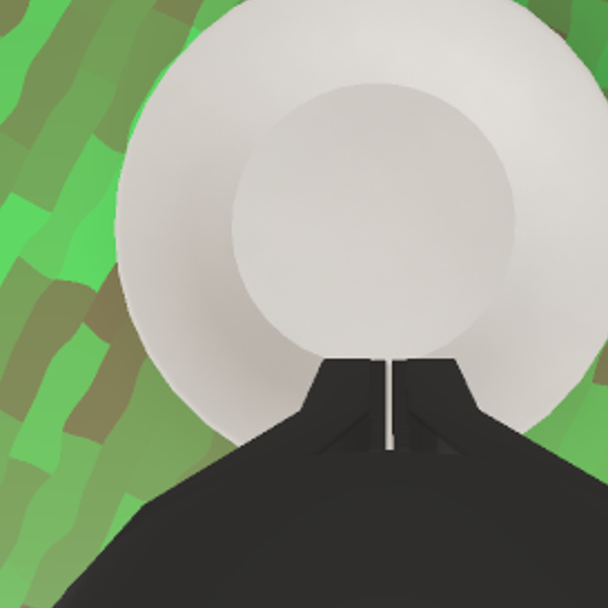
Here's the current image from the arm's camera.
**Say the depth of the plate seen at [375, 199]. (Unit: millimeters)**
353 mm

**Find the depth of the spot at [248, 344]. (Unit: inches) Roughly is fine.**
14 in

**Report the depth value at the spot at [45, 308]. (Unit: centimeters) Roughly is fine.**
38 cm

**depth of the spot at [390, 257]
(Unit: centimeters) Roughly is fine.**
35 cm

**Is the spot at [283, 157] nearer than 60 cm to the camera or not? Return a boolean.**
true

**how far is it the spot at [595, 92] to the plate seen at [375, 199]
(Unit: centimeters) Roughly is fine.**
10 cm

